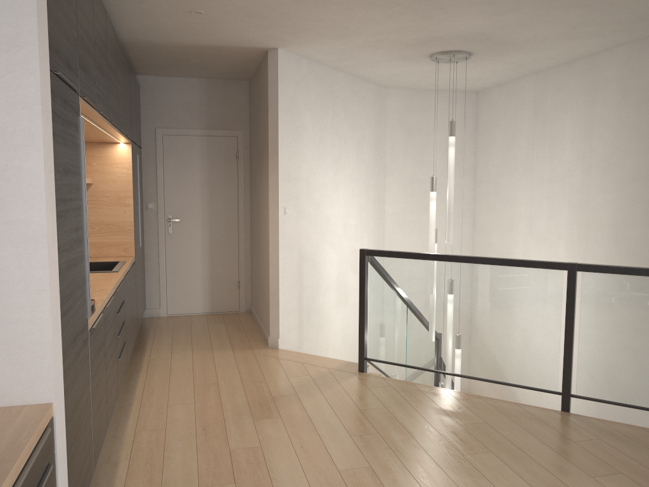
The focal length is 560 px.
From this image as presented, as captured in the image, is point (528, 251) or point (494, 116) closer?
point (528, 251)

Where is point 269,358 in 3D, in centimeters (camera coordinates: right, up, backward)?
(-48, -100, -490)

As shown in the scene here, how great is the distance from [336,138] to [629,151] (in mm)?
2719

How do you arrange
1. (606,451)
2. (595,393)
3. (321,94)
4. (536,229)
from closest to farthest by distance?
(606,451)
(595,393)
(321,94)
(536,229)

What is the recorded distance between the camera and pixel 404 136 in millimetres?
6969

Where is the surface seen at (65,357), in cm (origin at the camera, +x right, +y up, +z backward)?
(-98, -44, -214)

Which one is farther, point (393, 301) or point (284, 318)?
point (284, 318)

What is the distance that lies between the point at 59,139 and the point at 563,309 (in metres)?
4.97

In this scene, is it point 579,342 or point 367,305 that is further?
point 367,305

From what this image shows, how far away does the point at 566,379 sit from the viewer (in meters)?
3.74

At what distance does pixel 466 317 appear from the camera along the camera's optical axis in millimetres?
4075

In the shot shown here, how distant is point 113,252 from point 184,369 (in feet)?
4.34

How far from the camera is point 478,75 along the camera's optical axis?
20.1ft

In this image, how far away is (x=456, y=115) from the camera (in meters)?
7.11

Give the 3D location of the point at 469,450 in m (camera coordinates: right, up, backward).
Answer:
(0.82, -1.18, -3.20)

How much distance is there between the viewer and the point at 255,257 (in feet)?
20.3

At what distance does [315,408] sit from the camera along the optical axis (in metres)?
3.81

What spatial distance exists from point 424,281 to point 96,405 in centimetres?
241

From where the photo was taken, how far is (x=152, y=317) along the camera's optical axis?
6423 millimetres

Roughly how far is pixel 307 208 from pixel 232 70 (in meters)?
1.72

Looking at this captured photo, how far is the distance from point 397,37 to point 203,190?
2.94 metres

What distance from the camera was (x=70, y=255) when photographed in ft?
7.45

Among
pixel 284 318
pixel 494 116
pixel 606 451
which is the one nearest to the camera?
pixel 606 451
